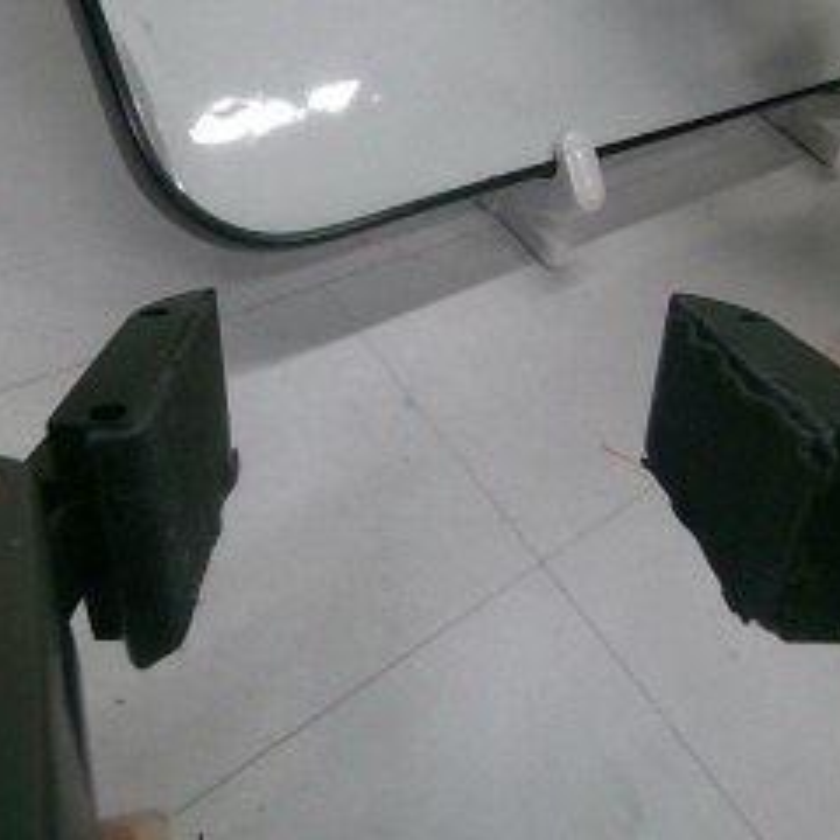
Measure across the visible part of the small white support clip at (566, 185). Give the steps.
True size ≈ 3.3 cm
Opposite edges: (519, 236), (596, 154)
Apparent size = sqrt((596 - 519)^2 + (236 - 154)^2) = 112 px
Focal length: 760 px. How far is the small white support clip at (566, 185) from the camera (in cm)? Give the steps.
Distance = focal length * true size / apparent size = 760 * 3.3 / 112 = 22.4 cm
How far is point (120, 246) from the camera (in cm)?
19.4
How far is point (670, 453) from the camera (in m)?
0.110
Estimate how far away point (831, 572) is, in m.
0.085
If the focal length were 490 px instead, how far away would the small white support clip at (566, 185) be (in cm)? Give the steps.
Distance = focal length * true size / apparent size = 490 * 3.3 / 112 = 14.4 cm
